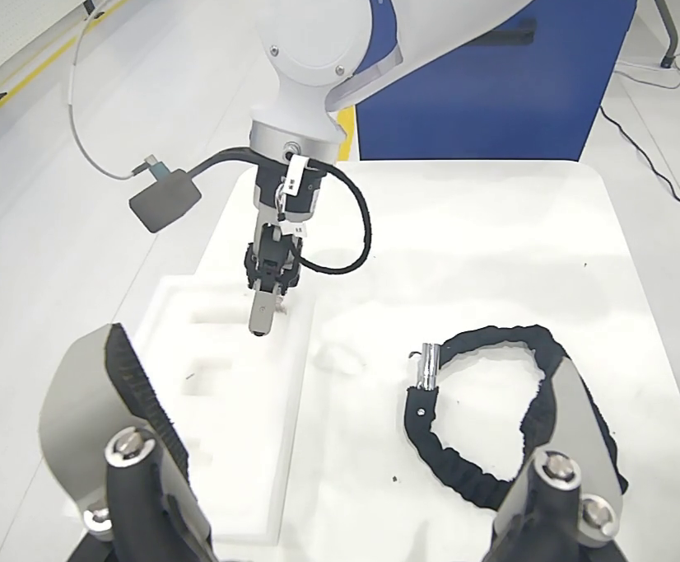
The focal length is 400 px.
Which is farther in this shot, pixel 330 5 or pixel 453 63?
pixel 453 63

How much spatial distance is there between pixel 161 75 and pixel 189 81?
10.74 inches

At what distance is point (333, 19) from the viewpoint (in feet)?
0.89

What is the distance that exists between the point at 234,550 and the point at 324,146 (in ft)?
1.17

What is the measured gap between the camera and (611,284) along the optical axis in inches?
19.14

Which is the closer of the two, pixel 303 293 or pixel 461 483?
pixel 461 483

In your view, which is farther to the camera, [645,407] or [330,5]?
[645,407]

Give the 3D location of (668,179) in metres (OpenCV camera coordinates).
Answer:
(1.279, -0.403, 1.520)

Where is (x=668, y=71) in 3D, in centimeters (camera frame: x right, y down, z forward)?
(171.1, -110.0, 206.0)

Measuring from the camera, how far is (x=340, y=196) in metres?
0.67

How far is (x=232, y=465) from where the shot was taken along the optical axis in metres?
0.35

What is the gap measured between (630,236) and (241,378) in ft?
4.84

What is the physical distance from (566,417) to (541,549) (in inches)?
1.46

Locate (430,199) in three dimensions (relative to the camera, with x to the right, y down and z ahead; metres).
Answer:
(0.141, -0.125, 0.634)

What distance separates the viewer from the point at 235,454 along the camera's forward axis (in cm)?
36.2

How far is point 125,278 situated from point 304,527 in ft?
4.67

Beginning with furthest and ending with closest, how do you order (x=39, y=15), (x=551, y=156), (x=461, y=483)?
(x=39, y=15) > (x=551, y=156) > (x=461, y=483)

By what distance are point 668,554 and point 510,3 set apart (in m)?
0.44

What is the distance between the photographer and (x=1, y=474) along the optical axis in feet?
3.49

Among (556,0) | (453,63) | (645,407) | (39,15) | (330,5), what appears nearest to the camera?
(330,5)

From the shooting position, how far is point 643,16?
8.288 ft

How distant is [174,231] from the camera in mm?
1638

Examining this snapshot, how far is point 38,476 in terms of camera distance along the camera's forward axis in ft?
3.43
